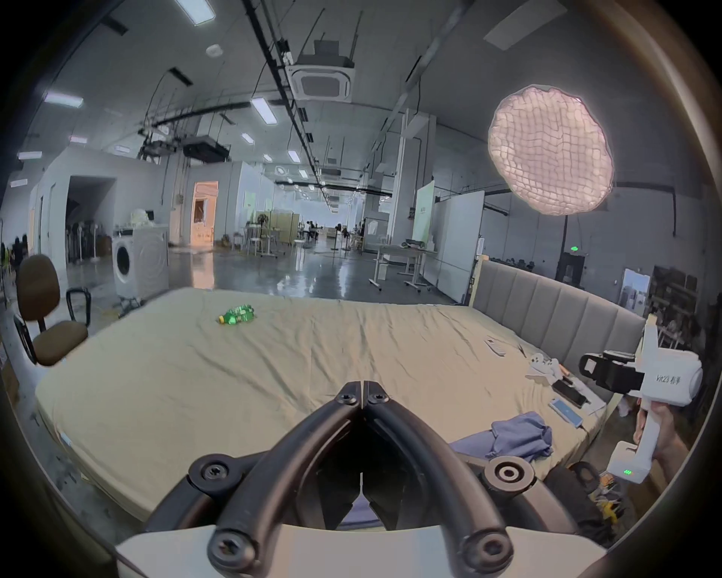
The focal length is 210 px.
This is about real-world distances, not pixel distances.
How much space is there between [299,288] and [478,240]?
274.8cm

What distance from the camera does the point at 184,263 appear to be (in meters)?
3.669

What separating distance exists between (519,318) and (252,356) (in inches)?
49.93

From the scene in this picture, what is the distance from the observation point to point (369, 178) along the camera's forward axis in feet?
24.088

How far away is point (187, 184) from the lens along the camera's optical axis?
16.705 ft

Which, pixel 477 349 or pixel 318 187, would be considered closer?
pixel 477 349

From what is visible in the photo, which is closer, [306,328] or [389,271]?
[306,328]

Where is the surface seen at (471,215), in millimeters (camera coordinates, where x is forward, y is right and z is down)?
(2856, 1677, -1138)

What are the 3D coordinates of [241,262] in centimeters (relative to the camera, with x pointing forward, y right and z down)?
(445.8, -276.5, -64.7)

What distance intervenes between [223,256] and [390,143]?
21.099 ft

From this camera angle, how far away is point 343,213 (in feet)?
24.527

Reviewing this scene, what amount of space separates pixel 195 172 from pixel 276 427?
8342 millimetres

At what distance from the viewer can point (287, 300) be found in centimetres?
112.7

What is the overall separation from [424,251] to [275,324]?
3288mm

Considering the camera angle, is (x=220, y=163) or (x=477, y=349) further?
(x=220, y=163)

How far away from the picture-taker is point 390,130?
5.999 meters

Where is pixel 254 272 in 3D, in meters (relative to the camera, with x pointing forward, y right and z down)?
(3.698, -2.004, -0.326)

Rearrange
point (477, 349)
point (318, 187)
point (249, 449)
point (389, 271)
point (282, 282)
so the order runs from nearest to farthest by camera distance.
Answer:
point (249, 449), point (477, 349), point (282, 282), point (389, 271), point (318, 187)

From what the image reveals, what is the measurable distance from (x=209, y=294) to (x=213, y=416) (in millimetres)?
893

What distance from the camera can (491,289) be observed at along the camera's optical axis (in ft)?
3.990

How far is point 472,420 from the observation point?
43.7 centimetres

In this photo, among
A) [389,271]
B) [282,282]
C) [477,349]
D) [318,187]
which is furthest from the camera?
[318,187]

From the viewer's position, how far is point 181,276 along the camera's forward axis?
9.447 feet
